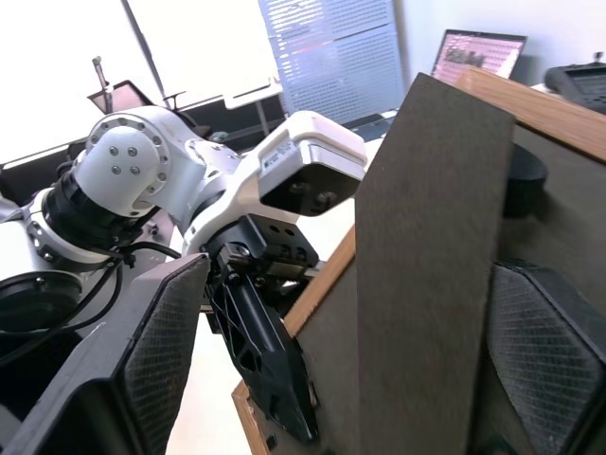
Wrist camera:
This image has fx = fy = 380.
Check if the surface at <115, 123> is closer to camera than the surface at <394, 336>.
Answer: No.
Depth of the surface at <160, 403> from the viewer, in millimeters? Roughly is fine. Digits only.
Answer: 69
Say the depth of the surface at <596, 174>. Answer in millimeters. Roughly is fine. Digits only.
Answer: 99
Which is the closer of the two, the surface at <455, 322> or the surface at <583, 373>?
Answer: surface at <583, 373>
The surface at <97, 343> — depth, in millimeters? Roughly is fine. Digits only.
Answer: 64
need distance the surface at <160, 403> to the surface at <455, 322>
Answer in millimeters. Roughly is fine. Digits only.
Answer: 72
